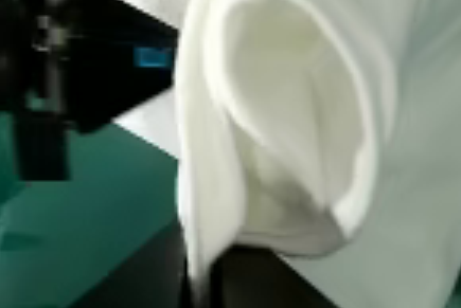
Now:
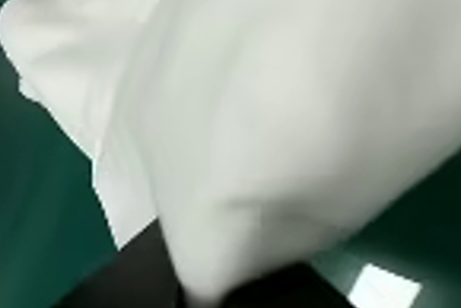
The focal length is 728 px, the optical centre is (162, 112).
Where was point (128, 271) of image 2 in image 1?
on the gripper
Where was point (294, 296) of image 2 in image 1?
on the gripper
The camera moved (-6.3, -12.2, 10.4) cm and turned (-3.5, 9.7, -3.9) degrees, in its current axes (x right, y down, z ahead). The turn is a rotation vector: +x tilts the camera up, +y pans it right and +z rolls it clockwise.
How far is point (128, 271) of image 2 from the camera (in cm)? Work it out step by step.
Match in image 1: it moves with the camera, so can't triangulate
Depth by eye ~ 13.5 cm
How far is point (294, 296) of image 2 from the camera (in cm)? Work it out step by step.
Match in image 1: it moves with the camera, so can't triangulate
Depth by eye ~ 12.2 cm
